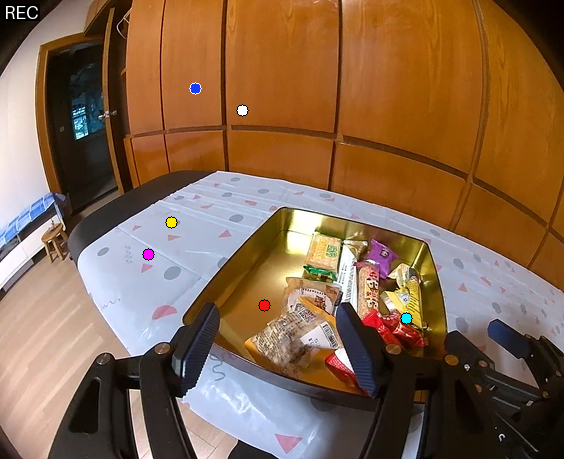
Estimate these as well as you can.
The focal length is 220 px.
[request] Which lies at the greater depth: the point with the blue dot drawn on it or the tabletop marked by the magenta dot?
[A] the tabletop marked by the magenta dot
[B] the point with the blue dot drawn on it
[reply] [B] the point with the blue dot drawn on it
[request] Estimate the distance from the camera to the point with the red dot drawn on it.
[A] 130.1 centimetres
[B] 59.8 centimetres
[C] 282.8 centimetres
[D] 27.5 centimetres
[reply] [D] 27.5 centimetres
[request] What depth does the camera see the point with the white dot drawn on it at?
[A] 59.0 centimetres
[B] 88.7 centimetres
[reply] [A] 59.0 centimetres
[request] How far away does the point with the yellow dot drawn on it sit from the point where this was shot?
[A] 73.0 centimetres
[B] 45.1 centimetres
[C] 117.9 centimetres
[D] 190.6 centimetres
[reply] [B] 45.1 centimetres
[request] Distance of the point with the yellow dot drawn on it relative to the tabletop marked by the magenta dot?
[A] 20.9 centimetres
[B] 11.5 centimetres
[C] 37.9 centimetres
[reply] [B] 11.5 centimetres
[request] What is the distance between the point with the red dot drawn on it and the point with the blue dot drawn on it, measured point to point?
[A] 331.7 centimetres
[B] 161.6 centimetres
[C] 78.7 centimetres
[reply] [C] 78.7 centimetres
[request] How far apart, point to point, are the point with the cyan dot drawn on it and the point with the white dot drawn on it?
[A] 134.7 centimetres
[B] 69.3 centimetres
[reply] [B] 69.3 centimetres
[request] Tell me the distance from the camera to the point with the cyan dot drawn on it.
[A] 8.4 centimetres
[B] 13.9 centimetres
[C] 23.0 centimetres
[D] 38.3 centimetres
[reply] [C] 23.0 centimetres
